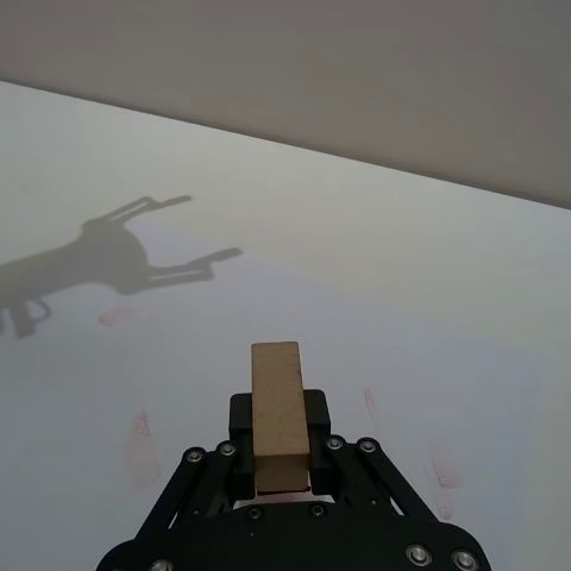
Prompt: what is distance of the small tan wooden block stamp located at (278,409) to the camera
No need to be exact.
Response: 16 centimetres

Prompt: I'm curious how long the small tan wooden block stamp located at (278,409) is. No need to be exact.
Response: 5 centimetres

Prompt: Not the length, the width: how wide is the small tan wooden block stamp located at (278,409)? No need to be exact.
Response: 2 centimetres

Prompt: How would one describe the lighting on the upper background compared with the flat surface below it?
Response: Dimmer than the surface

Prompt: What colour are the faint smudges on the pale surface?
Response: Red

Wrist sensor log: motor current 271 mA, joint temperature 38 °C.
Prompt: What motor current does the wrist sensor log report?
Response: The reported motor current is 271 mA.

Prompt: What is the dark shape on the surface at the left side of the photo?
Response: A shadow of a gripper

